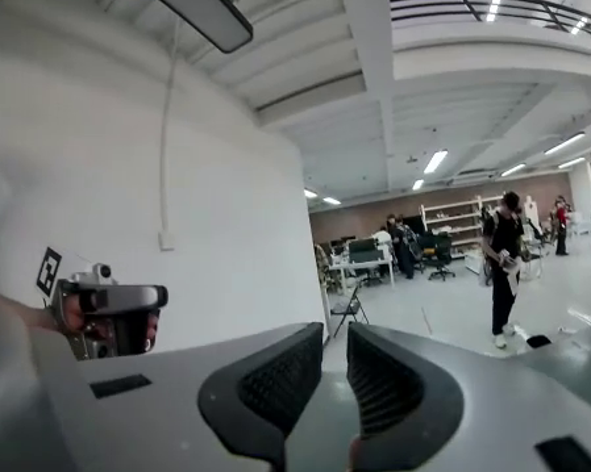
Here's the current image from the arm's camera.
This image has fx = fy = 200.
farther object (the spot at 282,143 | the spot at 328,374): The spot at 282,143
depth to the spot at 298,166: 2.69 m
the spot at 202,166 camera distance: 1.27 m
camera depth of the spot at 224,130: 1.48 m
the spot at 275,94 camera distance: 1.66 m
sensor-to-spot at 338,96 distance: 1.50 m
